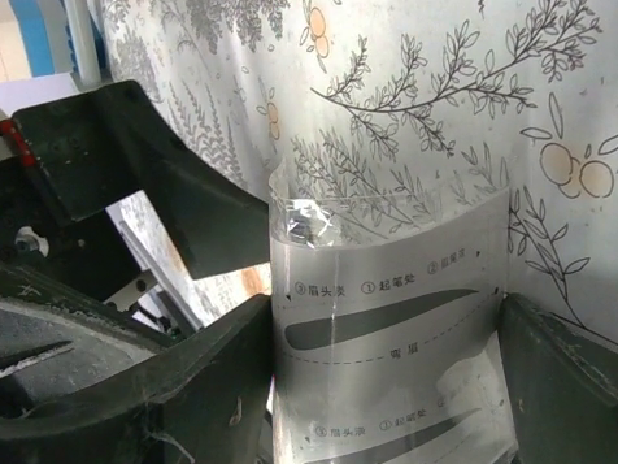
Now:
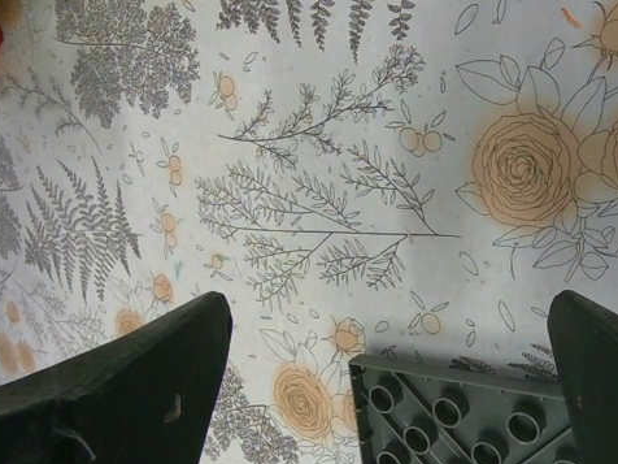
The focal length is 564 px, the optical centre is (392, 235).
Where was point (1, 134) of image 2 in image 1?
[143, 42]
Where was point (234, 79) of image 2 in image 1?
[324, 14]
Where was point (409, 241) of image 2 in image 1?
hidden
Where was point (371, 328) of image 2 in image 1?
hidden
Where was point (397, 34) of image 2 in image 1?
out of view
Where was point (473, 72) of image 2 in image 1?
out of view
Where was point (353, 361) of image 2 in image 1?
hidden
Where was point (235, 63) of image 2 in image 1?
out of view
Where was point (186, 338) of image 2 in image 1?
on the gripper
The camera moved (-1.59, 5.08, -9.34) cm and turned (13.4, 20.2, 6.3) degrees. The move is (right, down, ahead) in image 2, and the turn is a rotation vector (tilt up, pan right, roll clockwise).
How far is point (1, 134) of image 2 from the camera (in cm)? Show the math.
In image 1: (143, 42)
Lens distortion: small
With the camera's turn undone = (143, 42) rotated by (-13.4, -20.2, -6.3) degrees = (-148, 197)
Parallax in x = -148 - 1 = -149 px
Pixels from centre = -148 - 392 = -540 px
Depth = (focal length × move right - pixels from centre × move ahead) / parallax = (564 × (-1.59) - (-540) × (-9.34)) / (-149) = (-896.76 - 5043.6) / (-149) = -5940.36 / (-149) = 39.9 cm
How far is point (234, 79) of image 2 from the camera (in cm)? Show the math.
In image 1: (324, 14)
Lens distortion: small
With the camera's turn undone = (324, 14) rotated by (-13.4, -20.2, -6.3) degrees = (96, 161)
Parallax in x = 96 - 234 = -138 px
Pixels from centre = 96 - 392 = -296 px
Depth = (focal length × move right - pixels from centre × move ahead) / parallax = (564 × (-1.59) - (-296) × (-9.34)) / (-138) = (-896.76 - 2764.64) / (-138) = -3661.4 / (-138) = 26.5 cm
